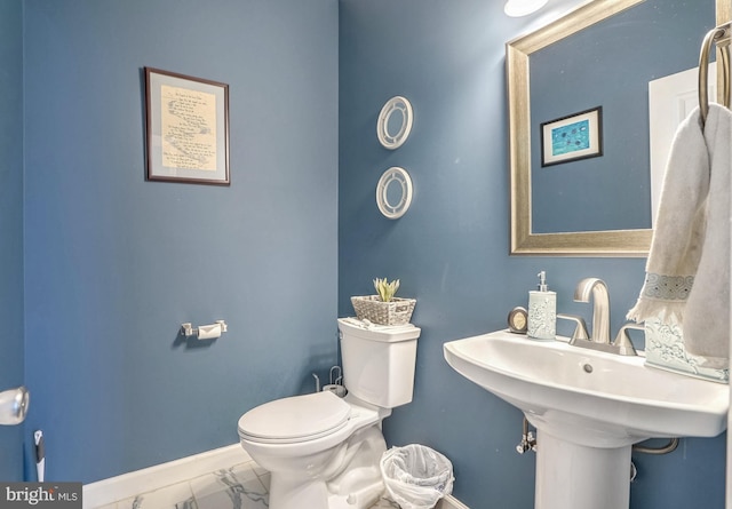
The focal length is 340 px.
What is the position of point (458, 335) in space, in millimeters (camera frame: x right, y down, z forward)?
(387, 342, 1451)

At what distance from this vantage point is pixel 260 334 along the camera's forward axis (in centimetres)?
196

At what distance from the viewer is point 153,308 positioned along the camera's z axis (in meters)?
1.68

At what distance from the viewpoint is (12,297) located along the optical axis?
1.07 metres

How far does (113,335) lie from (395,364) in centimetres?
131

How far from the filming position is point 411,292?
168 cm

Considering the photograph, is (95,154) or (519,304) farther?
(95,154)

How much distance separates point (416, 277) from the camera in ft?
5.40

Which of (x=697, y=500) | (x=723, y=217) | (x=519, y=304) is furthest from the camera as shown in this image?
(x=519, y=304)

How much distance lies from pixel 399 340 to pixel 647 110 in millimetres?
1159

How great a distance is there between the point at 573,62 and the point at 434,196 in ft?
2.22

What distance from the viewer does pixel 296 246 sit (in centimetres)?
208

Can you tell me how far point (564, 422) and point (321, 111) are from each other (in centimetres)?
202

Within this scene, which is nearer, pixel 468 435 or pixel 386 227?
pixel 468 435

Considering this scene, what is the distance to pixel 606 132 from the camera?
3.39 ft

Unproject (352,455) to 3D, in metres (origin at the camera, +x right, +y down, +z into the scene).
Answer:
(-0.06, 0.93, 1.60)

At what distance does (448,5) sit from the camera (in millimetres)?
1492

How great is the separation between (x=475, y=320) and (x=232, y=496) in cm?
139

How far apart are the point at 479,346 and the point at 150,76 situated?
189 centimetres

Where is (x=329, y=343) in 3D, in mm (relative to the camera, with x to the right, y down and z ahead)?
(-231, 572, 2211)

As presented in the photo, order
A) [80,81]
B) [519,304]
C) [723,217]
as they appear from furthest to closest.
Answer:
[80,81] → [519,304] → [723,217]

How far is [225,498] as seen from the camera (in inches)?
63.1

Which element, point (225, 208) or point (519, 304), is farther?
point (225, 208)
